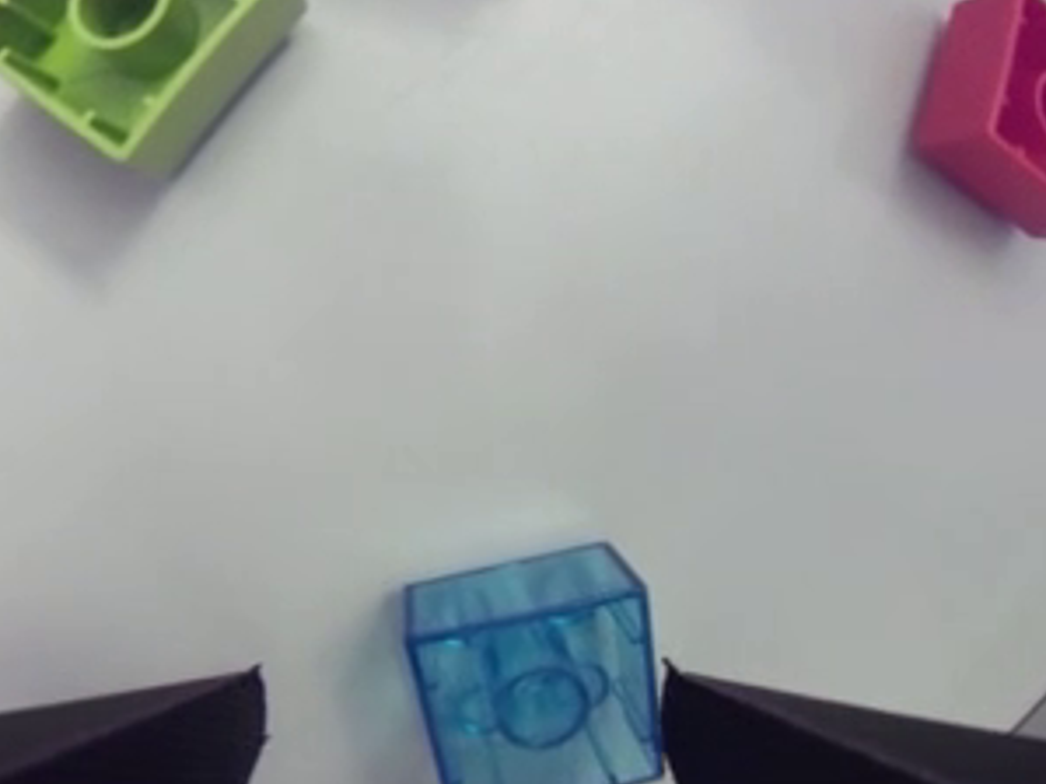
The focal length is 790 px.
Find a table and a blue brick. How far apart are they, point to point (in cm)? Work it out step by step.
Table: at (778, 369), depth ≈ 11.6 cm
Blue brick: at (529, 691), depth ≈ 10.4 cm
Gap across the image ≈ 6.1 cm
Depth gap = 11.6 − 10.4 = 1.2 cm
Straight-line distance = √(gap across the image² + depth gap²) = √(6.1² + 1.2²) = 6.2 cm
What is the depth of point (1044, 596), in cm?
13.3
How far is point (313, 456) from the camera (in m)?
0.114
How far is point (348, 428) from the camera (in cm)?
11.3
